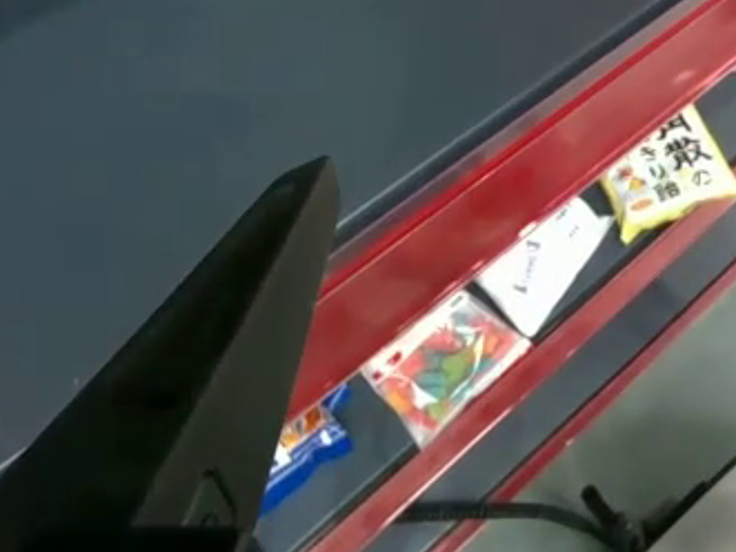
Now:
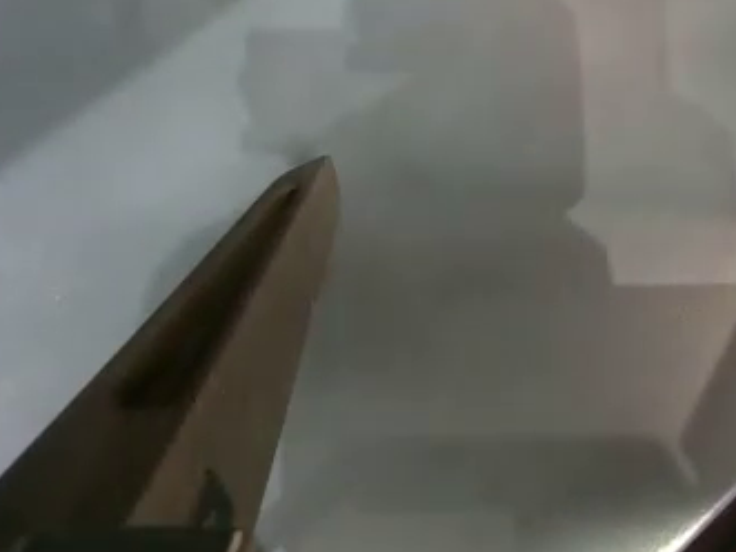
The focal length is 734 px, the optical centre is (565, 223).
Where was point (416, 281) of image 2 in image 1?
out of view
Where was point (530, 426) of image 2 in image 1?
out of view
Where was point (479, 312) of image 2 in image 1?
out of view
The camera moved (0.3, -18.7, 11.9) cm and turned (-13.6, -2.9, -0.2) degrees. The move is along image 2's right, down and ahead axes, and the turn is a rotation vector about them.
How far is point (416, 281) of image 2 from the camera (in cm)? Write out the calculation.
In image 1: out of view, so can't triangulate
Estimated depth ≈ 13.9 cm
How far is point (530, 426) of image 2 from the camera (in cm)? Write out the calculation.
In image 1: out of view, so can't triangulate
Estimated depth ≈ 13.4 cm
